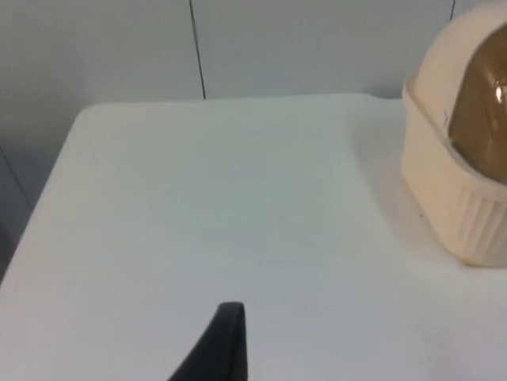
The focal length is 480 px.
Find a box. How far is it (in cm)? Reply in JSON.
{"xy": [455, 199], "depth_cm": 51.9}
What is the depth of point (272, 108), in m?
0.825
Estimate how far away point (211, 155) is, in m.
0.729
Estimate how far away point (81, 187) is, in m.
0.682
